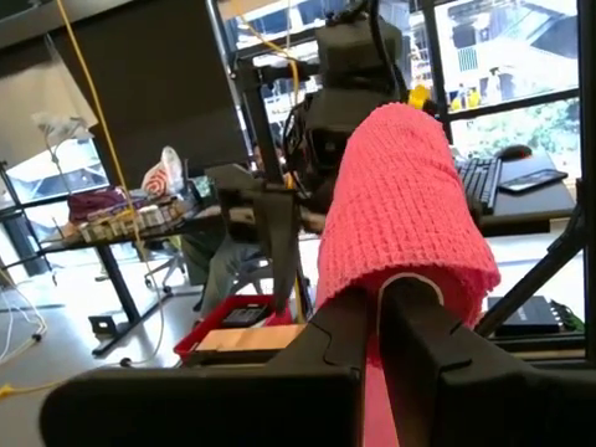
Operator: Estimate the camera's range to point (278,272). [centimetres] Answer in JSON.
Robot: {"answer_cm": 26.7}
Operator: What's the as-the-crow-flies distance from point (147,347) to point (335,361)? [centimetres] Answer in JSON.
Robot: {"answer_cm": 308.3}
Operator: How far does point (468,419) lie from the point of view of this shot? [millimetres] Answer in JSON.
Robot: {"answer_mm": 47}
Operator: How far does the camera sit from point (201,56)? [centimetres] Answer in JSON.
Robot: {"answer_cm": 340.7}
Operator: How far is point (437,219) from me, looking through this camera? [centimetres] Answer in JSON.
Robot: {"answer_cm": 10.4}
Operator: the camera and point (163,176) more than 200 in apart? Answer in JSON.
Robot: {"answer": false}
